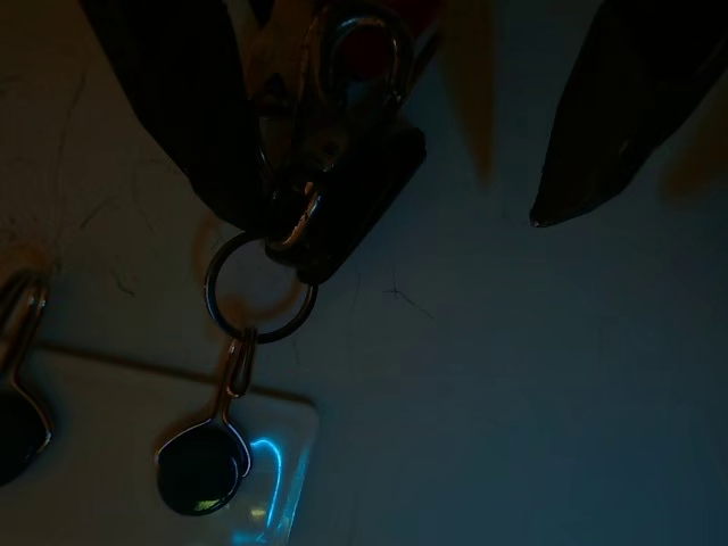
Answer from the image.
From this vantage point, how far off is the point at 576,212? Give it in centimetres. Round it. approx. 9 cm
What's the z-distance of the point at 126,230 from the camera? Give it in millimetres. approx. 105 mm
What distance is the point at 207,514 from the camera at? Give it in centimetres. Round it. approx. 12 cm
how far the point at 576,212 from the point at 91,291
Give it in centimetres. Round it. approx. 11 cm
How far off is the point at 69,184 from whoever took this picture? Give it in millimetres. approx. 101 mm
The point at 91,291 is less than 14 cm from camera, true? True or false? true
